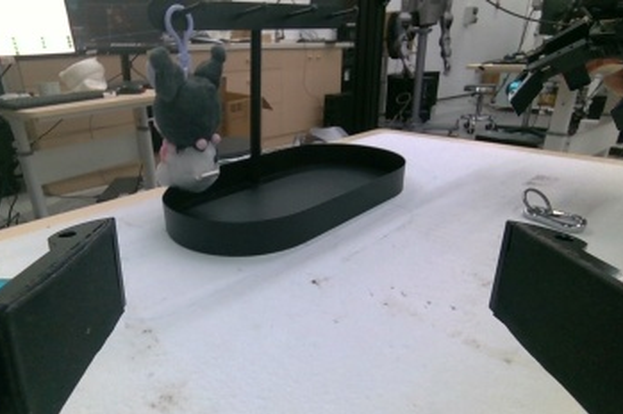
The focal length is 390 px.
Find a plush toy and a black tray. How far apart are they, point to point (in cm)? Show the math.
Plush toy: pixel (188, 99), depth: about 32.5 cm
Black tray: pixel (284, 195), depth: about 42.9 cm
Gap across the image: about 11.4 cm
Depth gap = 42.9 - 32.5 = 10.4 cm
Total distance = sqrt(gap across the image^2 + depth gap^2) = sqrt(11.4^2 + 10.4^2) = 15.4 cm
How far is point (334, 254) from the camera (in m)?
0.307
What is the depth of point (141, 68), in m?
1.965
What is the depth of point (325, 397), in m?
0.181
